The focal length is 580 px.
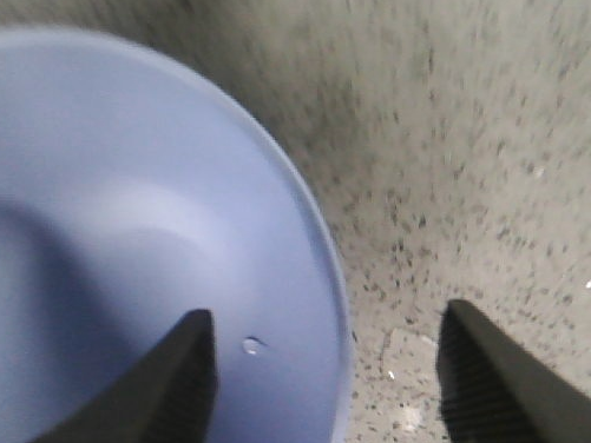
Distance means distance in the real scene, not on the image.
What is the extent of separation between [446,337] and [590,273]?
0.108m

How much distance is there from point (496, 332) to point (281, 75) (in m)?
0.137

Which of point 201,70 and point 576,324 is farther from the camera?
point 201,70

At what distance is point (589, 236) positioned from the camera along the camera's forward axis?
0.192 metres

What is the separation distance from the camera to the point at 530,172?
19.6 cm

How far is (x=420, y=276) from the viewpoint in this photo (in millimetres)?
198

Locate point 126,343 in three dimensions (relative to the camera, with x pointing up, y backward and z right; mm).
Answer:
(-40, -197, -55)

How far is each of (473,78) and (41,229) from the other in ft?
0.506

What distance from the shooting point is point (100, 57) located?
0.156 meters

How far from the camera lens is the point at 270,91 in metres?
0.208

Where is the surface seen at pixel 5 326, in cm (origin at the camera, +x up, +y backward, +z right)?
(-3.2, -18.5, -8.8)

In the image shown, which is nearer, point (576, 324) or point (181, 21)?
point (576, 324)

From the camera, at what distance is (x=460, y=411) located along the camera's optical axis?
103mm

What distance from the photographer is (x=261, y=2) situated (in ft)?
0.692

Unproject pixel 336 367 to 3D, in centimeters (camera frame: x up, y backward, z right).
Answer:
(-3.7, -15.1, 1.1)

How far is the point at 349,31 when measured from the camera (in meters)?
0.206

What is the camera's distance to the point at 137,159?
18.9 centimetres

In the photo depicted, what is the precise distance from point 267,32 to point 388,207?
0.257 feet

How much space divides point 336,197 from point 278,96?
4.3 cm

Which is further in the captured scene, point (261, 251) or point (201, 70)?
point (201, 70)

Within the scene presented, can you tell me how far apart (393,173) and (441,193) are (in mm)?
18
